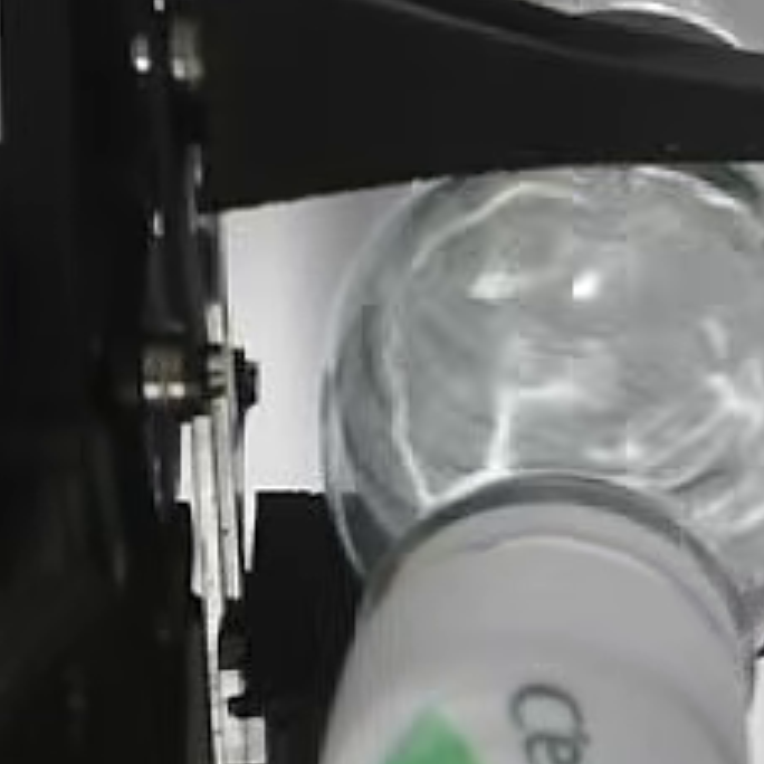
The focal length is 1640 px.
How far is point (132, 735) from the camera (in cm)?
11.9
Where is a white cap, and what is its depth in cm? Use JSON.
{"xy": [537, 738], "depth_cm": 11.0}
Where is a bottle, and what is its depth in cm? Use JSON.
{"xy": [591, 370], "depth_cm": 15.7}
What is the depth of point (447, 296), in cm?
15.9
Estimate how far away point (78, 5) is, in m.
0.155
